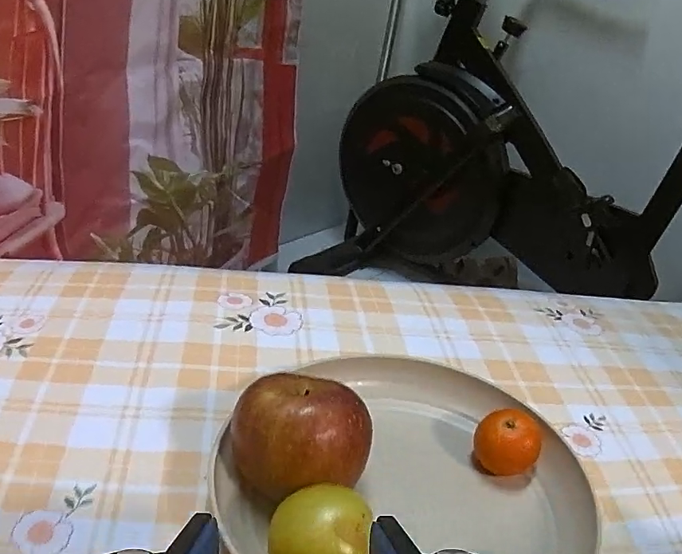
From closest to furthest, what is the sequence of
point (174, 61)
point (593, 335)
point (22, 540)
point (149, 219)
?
1. point (22, 540)
2. point (593, 335)
3. point (174, 61)
4. point (149, 219)

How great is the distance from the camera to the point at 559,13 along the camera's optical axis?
1371mm

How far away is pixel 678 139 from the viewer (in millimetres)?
1249

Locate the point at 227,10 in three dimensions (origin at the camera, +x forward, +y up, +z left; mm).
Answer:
(821, 405, 158)

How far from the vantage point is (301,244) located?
5.525ft

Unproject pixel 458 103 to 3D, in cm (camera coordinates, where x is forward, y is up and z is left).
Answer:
(130.8, 40.1, -26.8)

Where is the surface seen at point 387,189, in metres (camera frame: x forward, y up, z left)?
(1.519, 0.226, -0.120)

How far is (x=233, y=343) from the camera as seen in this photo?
15.75 inches

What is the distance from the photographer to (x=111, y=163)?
29.09 inches

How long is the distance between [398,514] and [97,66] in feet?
2.05

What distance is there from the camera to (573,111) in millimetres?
1424

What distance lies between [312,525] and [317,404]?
58 mm

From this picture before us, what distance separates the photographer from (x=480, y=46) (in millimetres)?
1257

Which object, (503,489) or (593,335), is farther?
(593,335)

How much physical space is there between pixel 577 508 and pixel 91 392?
0.944ft

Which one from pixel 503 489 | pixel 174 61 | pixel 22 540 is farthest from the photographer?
pixel 174 61

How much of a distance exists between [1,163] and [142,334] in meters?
0.34

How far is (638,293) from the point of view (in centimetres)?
121.1

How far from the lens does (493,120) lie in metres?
1.26

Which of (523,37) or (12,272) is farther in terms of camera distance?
(523,37)

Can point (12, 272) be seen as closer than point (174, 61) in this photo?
Yes

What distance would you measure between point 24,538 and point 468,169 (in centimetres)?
126.5

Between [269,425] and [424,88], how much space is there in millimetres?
1239
